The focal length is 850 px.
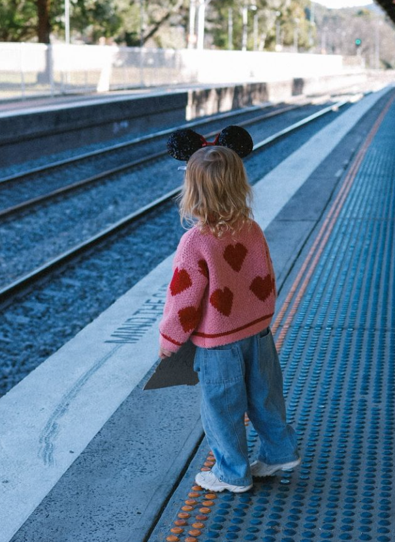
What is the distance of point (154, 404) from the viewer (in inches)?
167

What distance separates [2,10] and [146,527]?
1566 inches

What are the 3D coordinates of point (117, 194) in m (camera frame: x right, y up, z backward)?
(-1.19, 1.15, -12.65)

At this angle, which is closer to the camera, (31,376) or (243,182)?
(243,182)

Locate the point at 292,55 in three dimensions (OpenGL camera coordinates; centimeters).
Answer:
(759, 1732, -6775)

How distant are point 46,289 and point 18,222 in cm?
307

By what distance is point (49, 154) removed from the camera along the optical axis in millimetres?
18266

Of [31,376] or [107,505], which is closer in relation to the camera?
[107,505]

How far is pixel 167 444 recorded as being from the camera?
3768 millimetres

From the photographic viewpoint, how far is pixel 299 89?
4788 cm

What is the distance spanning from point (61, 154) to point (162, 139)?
3630mm

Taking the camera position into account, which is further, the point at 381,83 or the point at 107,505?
the point at 381,83

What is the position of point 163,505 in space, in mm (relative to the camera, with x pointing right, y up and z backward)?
(-130, -894, -3225)

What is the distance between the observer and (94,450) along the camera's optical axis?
3734 millimetres

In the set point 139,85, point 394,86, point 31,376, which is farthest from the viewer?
point 394,86

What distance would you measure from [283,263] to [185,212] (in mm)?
4124

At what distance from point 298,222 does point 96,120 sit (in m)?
12.7

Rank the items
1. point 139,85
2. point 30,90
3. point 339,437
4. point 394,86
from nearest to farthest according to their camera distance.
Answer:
1. point 339,437
2. point 30,90
3. point 139,85
4. point 394,86

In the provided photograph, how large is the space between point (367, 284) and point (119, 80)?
2594 centimetres

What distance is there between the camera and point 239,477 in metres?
3.24

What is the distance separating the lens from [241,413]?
311 centimetres

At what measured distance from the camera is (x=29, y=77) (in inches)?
895

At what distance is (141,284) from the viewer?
7.01 meters
